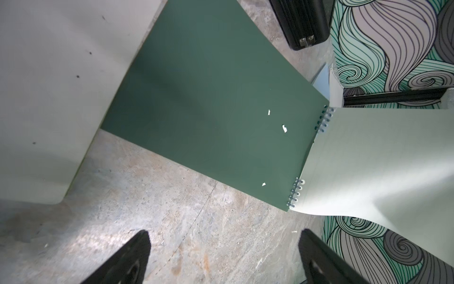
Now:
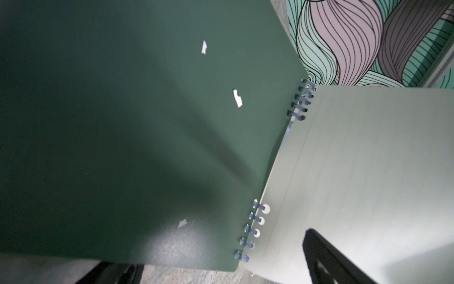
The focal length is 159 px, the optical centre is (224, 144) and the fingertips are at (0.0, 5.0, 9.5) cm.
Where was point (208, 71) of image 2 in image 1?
[265, 121]
